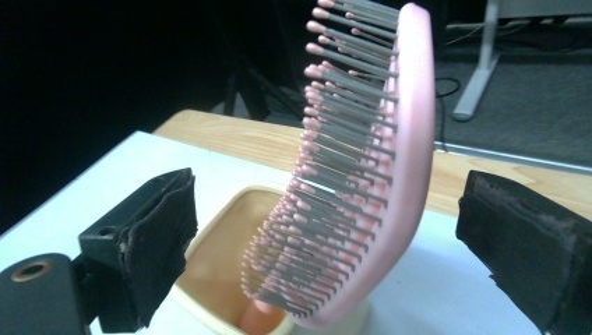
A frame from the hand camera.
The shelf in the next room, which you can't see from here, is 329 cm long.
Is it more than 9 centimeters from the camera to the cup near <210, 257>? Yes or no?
yes
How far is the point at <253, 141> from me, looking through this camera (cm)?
about 45.0 centimeters
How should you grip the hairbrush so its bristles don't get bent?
By its solid back or handle.
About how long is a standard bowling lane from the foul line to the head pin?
It's about 18.3 metres, or 60 feet, long.
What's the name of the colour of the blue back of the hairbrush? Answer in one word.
Pink
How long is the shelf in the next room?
329 cm
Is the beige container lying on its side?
No, it's upright.
